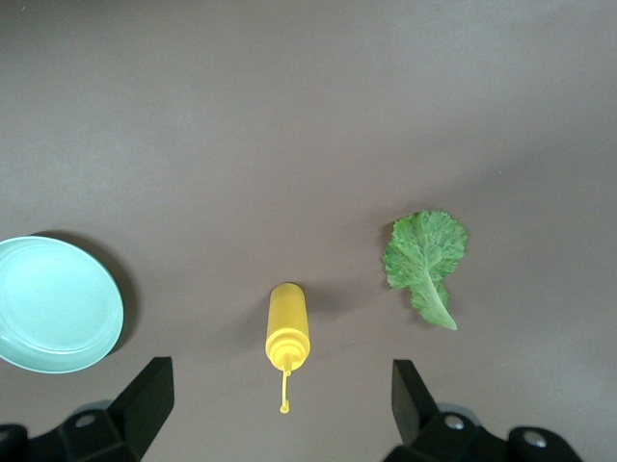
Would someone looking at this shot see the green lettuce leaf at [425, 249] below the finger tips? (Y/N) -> N.
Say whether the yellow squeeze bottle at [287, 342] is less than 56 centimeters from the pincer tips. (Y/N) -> Y
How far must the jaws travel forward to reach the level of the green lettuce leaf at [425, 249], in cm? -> It's 33.5 centimeters.
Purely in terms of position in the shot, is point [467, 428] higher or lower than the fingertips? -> Point [467, 428] is lower in the shot.
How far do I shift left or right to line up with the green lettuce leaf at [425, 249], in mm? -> Estimate: 168 millimeters right.
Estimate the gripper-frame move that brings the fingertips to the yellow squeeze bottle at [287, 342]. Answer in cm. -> It's 1.1 centimeters left, 7.8 centimeters down and 21.2 centimeters forward in the gripper's frame.
